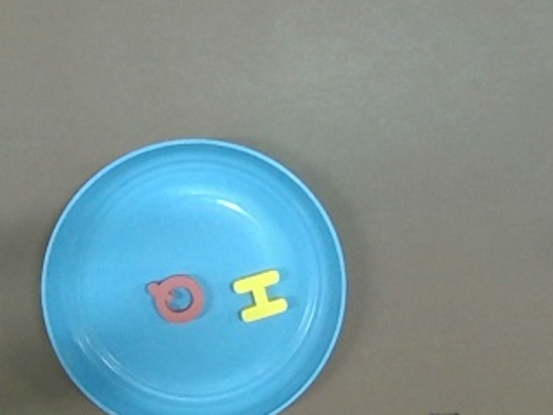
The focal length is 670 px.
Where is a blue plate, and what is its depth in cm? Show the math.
Position in the image: (195, 275)
Endpoints: (42, 288), (345, 288)
Apparent size = 345 - 42 = 303 px
Actual size: about 19.7 cm
Depth = focal length * actual size / apparent size = 670 * 19.7 / 303 = 43.6 cm
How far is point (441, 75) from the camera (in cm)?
46.6
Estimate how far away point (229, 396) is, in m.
0.454
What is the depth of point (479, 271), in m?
0.474
